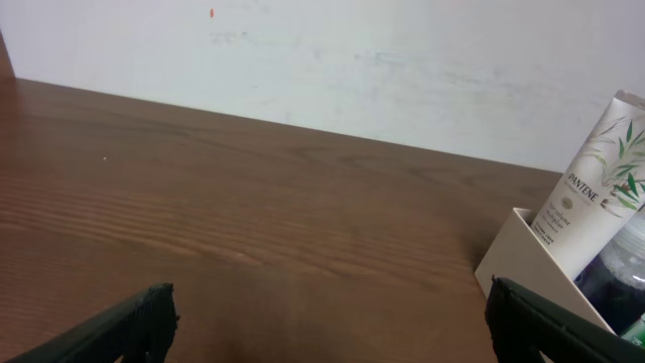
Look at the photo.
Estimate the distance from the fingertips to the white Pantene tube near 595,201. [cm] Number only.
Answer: 24.4
